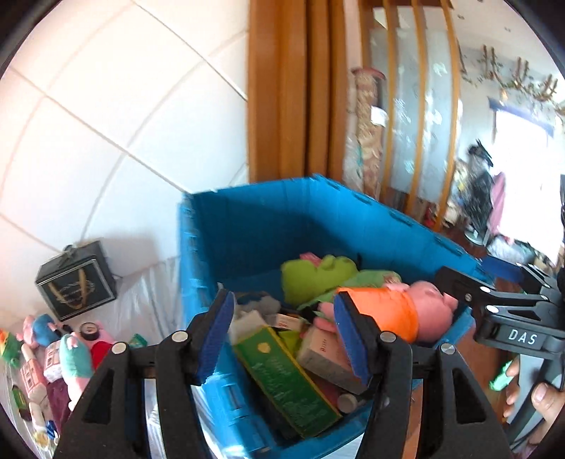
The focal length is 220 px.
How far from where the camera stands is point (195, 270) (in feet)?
0.769

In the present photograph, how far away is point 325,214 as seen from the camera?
0.606m

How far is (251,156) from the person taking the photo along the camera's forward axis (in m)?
0.741

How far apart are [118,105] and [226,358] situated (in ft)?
2.436

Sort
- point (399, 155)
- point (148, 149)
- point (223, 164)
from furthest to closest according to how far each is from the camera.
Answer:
point (399, 155)
point (223, 164)
point (148, 149)

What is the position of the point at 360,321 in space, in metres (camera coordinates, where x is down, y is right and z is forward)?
(0.037, 0.035, 0.087)

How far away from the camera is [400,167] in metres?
1.201

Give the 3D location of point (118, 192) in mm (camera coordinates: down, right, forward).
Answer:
(-153, -535, 552)

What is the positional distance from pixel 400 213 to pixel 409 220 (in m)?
0.029

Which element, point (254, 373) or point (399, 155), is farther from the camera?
point (399, 155)

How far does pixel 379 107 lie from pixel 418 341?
1182 mm

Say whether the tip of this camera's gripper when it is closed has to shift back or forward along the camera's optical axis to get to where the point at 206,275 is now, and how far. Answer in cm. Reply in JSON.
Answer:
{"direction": "forward", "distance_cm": 10.7}

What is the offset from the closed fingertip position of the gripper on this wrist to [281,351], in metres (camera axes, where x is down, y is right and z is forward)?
(0.102, 0.000, 0.108)

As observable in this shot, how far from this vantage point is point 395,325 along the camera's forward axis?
0.714ft

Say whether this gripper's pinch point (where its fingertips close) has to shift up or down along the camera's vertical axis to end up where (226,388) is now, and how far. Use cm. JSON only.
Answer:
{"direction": "down", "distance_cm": 6.9}

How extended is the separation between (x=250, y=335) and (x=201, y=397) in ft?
0.808

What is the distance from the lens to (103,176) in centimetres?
49.6

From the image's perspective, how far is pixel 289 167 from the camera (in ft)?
2.656

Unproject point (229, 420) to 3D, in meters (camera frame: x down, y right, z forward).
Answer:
(0.117, -0.034, 0.100)

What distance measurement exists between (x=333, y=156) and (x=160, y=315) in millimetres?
930

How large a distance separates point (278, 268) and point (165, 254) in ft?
1.457

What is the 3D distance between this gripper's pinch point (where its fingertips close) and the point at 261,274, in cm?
56.1

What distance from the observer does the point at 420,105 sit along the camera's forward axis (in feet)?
2.916

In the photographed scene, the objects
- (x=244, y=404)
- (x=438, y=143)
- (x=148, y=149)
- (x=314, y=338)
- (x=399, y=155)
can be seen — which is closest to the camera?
(x=244, y=404)

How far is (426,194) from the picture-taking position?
1.115 metres

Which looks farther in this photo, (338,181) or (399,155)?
(399,155)

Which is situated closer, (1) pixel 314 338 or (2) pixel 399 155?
(1) pixel 314 338
